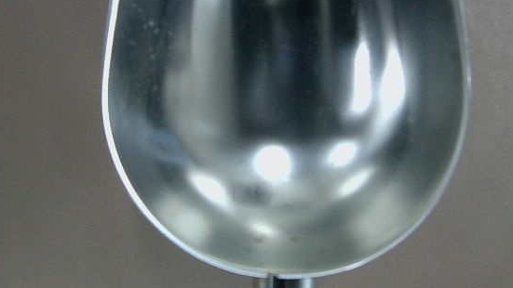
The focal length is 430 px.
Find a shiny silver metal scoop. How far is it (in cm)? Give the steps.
Pixel: (286, 68)
Edge pixels: (103, 88), (467, 88)
Apparent size = 467 − 103 = 364 px
Physical size ≈ 12.1 cm
Distance = focal length × physical size ÷ apparent size = 430 × 12.1 ÷ 364 = 14.3 cm
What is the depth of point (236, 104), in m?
0.139
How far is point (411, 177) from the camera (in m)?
0.135
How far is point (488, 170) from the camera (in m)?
0.192
